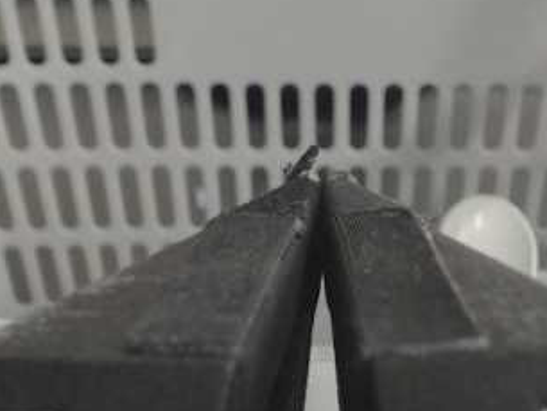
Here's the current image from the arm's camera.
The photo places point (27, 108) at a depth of 20.9 in.
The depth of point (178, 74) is 20.6 in.
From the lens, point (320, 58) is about 20.4 in away.
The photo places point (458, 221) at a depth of 19.2 in.
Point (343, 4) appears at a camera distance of 19.8 in.
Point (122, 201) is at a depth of 22.0 in.
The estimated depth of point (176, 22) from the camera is 20.1 in.
